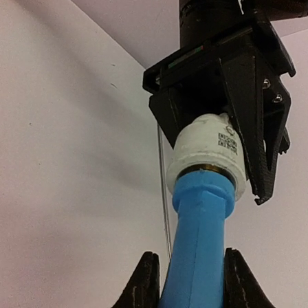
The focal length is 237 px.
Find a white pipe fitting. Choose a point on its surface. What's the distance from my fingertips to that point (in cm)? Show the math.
Where the fingertips would meet: pixel (195, 261), depth ≈ 9.4 cm
White pipe fitting: pixel (205, 146), depth ≈ 10.2 cm
Forward = object depth - fingertip depth = 10.2 - 9.4 = 0.8 cm
Right of the fingertips ≈ 0.5 cm
Down from the fingertips ≈ -5.0 cm
Total distance = sqrt(forward^2 + right^2 + down^2) = sqrt(0.8^2 + 0.5^2 + (-5.0)^2) = 5.1 cm
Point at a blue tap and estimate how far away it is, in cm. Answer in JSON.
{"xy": [199, 253], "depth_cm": 7.0}
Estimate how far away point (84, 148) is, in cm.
39.6
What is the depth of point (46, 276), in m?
0.25
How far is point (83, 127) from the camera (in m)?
0.41
